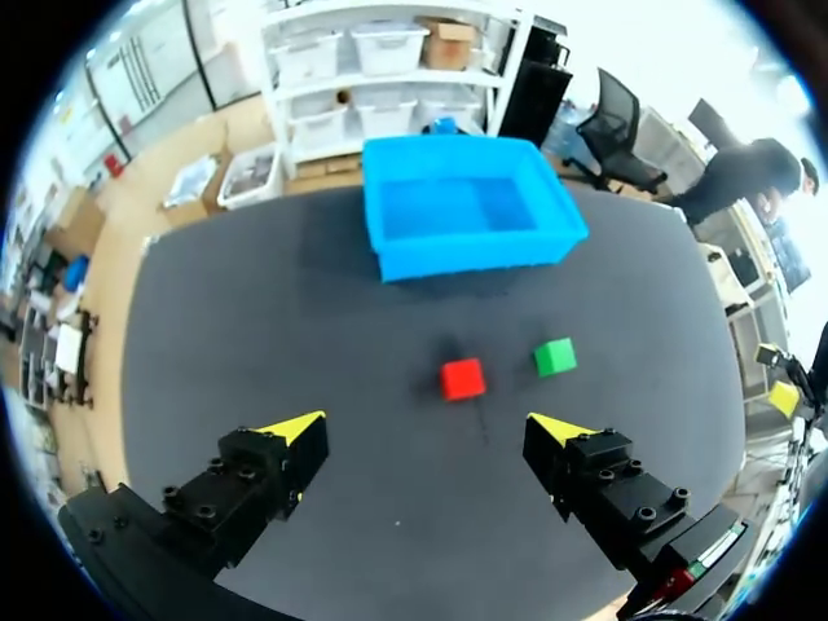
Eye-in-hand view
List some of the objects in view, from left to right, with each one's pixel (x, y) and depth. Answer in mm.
white plastic bin: [254, 176], 1074 mm
white plastic bin: [317, 119], 971 mm
cardboard box: [344, 163], 1256 mm
white plastic bin: [383, 111], 1023 mm
blue plastic bin: [436, 205], 325 mm
white plastic bin: [458, 102], 1060 mm
red cube: [462, 379], 227 mm
green cube: [554, 357], 242 mm

